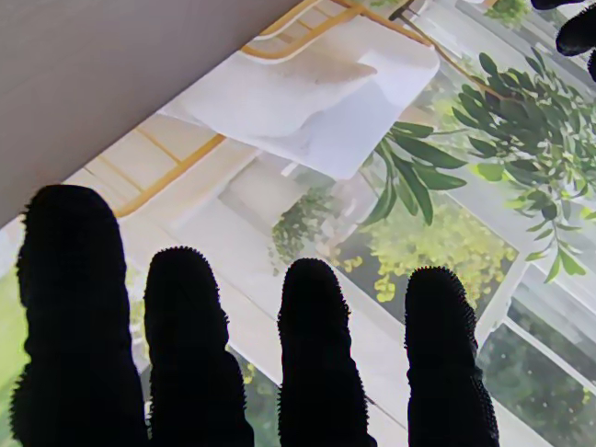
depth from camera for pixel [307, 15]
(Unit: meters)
Looking through the camera, pixel [307, 15] is about 0.714 metres away.
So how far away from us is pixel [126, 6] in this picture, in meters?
Relative to the camera, pixel [126, 6] sits at a depth of 0.376 metres.
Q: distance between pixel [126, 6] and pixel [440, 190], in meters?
The distance of pixel [126, 6] from pixel [440, 190] is about 0.400 metres.
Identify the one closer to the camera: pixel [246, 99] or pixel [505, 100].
Comparing pixel [246, 99] and pixel [505, 100], the smaller distance from the camera belongs to pixel [246, 99].
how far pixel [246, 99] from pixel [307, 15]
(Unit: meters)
In the real scene, pixel [246, 99] and pixel [307, 15] are separated by 0.185 metres, point to point.
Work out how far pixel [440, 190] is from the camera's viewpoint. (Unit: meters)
Along the camera's viewing axis, pixel [440, 190] is 0.615 metres out.
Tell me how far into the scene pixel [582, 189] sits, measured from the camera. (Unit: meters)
In camera coordinates, pixel [582, 189] has a depth of 0.672 metres.
